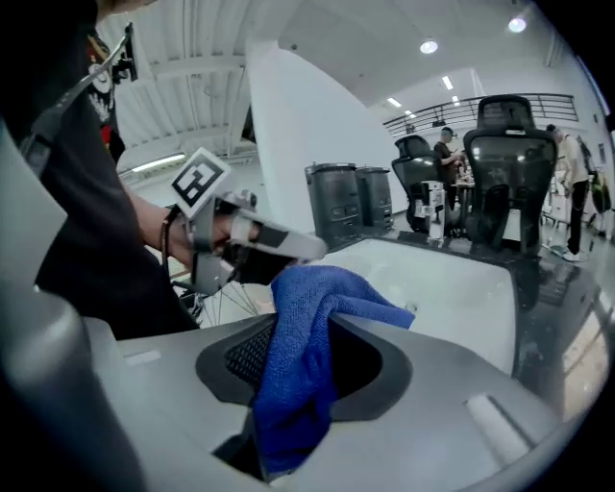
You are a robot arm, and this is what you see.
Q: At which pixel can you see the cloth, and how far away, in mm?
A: [308, 316], 95 millimetres
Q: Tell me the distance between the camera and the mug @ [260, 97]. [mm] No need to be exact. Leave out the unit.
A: not in the image
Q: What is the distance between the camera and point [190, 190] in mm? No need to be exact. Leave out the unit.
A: 119
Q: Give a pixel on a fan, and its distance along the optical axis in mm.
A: not visible
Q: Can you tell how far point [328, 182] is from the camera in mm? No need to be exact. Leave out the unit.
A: 1276
